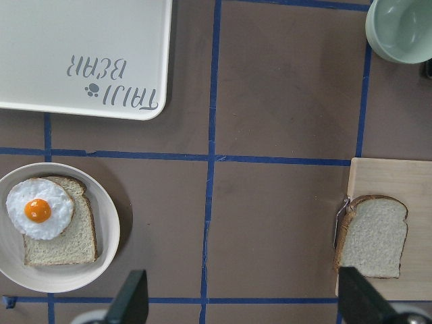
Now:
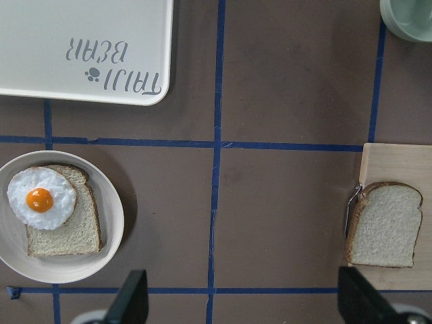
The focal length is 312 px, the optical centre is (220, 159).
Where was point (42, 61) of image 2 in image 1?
[43, 76]
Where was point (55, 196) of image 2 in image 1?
[53, 207]
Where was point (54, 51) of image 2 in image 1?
[55, 67]
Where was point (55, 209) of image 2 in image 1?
[52, 219]
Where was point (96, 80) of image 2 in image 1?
[96, 95]
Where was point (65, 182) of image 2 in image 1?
[63, 193]
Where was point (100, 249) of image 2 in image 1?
[96, 259]
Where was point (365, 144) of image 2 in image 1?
[352, 159]
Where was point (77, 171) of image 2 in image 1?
[75, 182]
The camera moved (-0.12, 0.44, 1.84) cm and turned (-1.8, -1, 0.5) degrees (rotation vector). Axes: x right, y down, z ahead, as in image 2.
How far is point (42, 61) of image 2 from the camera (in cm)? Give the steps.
In image 1: (43, 76)
Lens distortion: small
Without the rotation = (43, 76) rotated by (1.8, 1, -0.5) degrees = (48, 68)
Disparity in y = 68 - 61 = 7 px, too small to triangulate
Depth by eye ≈ 43.2 cm
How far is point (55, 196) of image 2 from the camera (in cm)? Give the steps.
In image 1: (53, 207)
Lens distortion: small
Without the rotation = (53, 207) rotated by (1.8, 1, -0.5) degrees = (61, 198)
Disparity in x = 61 - 55 = 6 px, too small to triangulate
Depth by eye ≈ 43.8 cm
